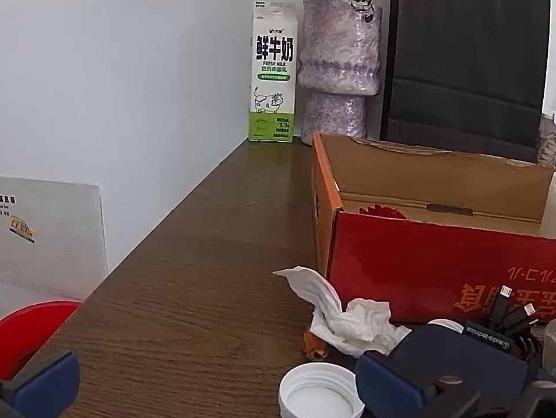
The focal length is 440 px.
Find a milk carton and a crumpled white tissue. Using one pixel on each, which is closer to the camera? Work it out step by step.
Milk carton: at (273, 73), depth ≈ 65.1 cm
Crumpled white tissue: at (339, 312), depth ≈ 22.9 cm
Depths: 22.9 < 65.1
Answer: crumpled white tissue
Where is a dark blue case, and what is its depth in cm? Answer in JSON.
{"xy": [473, 359], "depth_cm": 18.1}
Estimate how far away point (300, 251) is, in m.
0.350
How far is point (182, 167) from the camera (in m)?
0.880
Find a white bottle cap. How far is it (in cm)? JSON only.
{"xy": [320, 401], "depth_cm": 18.7}
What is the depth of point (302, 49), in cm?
62.5
